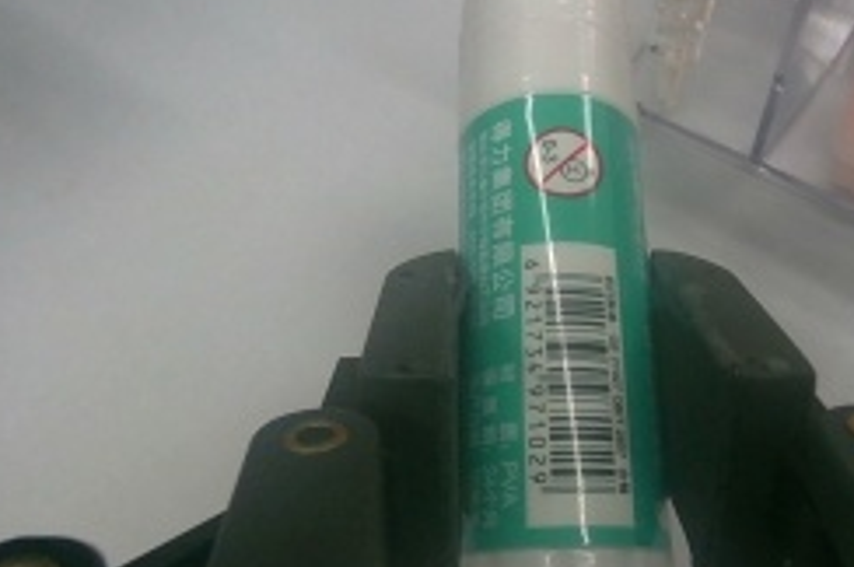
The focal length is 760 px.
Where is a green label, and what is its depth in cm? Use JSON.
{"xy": [558, 390], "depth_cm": 9.1}
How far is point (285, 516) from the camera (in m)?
0.061
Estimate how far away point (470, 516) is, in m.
0.091
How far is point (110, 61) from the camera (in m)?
0.208
